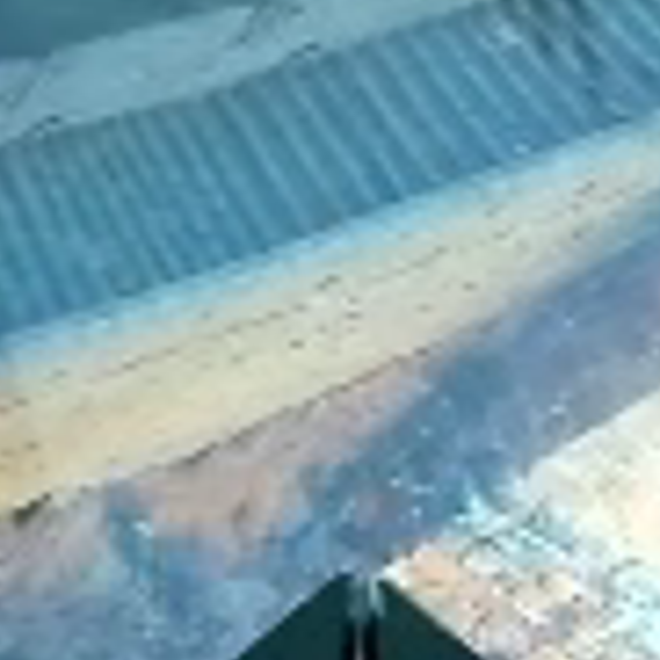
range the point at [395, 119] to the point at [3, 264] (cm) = 15.8
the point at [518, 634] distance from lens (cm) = 46.4
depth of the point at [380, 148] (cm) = 61.2
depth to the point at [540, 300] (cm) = 54.3
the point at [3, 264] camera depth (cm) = 63.8
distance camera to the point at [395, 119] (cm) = 62.0
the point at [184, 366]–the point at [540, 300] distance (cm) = 12.4
